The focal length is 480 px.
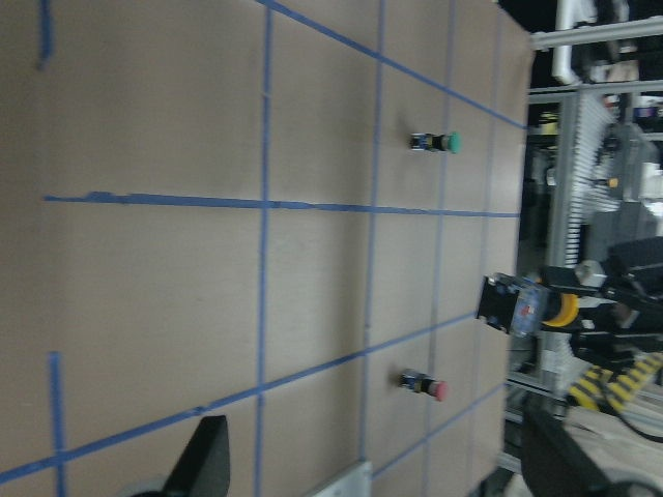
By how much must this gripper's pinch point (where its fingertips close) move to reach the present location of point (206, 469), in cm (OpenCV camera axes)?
(-4.5, -0.2, -3.9)

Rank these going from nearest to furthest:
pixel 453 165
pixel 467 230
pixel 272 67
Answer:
pixel 272 67, pixel 453 165, pixel 467 230

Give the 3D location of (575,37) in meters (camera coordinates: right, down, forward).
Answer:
(0.505, -0.444, 1.007)

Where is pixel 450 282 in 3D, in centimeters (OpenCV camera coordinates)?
(20.8, 6.3, 87.6)

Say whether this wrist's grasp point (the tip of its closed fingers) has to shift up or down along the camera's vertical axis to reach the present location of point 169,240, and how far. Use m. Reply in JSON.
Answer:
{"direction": "up", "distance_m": 0.066}

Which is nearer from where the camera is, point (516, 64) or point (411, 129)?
point (411, 129)

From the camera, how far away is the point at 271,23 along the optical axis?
536mm

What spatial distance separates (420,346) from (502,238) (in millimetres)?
333

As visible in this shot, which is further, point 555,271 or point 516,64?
point 516,64

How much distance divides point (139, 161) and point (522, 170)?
836mm

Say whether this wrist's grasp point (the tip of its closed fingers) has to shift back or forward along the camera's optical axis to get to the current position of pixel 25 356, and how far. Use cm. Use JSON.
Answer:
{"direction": "forward", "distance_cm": 23.9}

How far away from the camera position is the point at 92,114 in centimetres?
41.5

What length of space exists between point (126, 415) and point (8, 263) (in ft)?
0.603

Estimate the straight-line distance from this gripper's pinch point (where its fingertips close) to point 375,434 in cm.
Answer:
65.3

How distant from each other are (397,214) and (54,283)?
1.569ft

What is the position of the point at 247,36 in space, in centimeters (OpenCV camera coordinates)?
(-9.6, -22.7, 51.5)

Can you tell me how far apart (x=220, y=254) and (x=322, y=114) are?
223 mm

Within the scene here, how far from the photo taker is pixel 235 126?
1.700ft

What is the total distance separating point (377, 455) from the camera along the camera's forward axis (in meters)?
0.776

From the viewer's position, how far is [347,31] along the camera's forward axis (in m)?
0.619

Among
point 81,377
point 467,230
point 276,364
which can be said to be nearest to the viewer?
point 81,377

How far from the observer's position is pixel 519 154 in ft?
3.343

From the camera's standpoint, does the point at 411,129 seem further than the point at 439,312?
No

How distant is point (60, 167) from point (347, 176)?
35.3cm

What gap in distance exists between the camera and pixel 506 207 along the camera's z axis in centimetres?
100.4

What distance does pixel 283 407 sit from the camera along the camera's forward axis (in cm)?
61.7

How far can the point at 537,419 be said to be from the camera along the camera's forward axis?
0.136m
